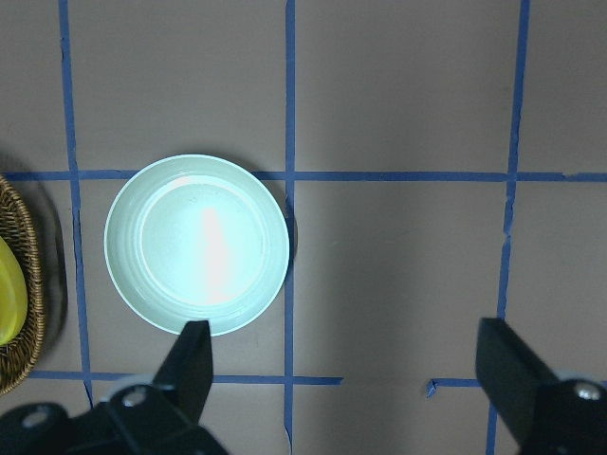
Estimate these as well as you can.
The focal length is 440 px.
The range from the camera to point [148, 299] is 49 centimeters.
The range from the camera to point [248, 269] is 49 centimeters.
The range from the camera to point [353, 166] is 48 centimeters.
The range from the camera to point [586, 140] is 47 centimeters.
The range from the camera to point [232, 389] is 52 centimeters.
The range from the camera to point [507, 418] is 12 centimeters.
